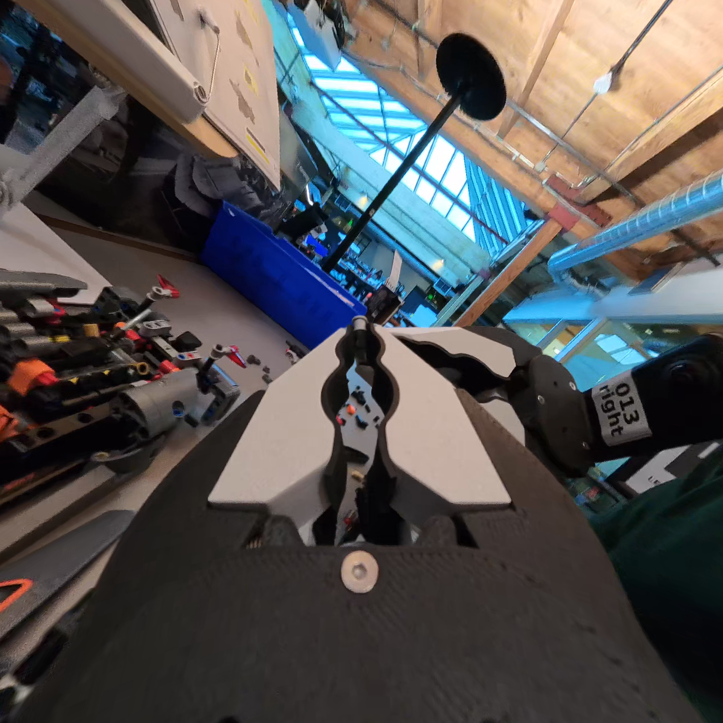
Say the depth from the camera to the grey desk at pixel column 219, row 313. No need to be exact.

About 392 mm.

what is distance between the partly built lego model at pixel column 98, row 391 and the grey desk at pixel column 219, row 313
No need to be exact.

About 261 mm.

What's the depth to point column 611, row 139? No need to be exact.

About 3087 mm.

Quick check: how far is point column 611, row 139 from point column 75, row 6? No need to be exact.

About 4490 mm.

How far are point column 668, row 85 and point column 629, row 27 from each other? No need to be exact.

About 543 mm.

